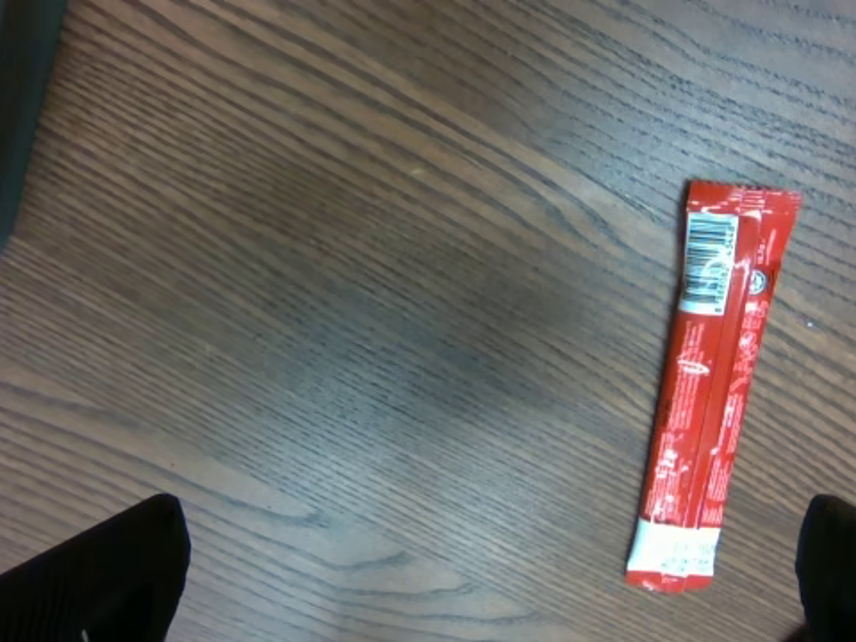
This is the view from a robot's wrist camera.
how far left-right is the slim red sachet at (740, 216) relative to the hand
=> Right by 8.4 centimeters.
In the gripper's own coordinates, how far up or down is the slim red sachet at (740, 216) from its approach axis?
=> Up by 2.1 centimeters.
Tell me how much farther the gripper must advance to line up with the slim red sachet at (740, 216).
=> 11.3 centimeters.
